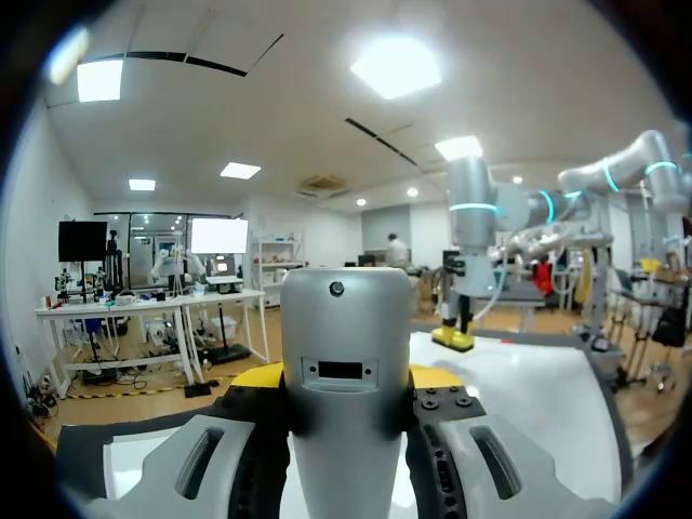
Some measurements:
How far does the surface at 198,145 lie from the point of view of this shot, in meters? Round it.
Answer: 2.29 m
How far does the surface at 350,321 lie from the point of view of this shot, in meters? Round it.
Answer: 0.07 m
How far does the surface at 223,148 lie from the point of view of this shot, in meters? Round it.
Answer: 2.55 m
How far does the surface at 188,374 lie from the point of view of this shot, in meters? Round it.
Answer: 1.40 m
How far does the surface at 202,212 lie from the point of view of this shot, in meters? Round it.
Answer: 4.73 m
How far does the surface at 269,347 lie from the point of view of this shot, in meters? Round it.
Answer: 2.51 m
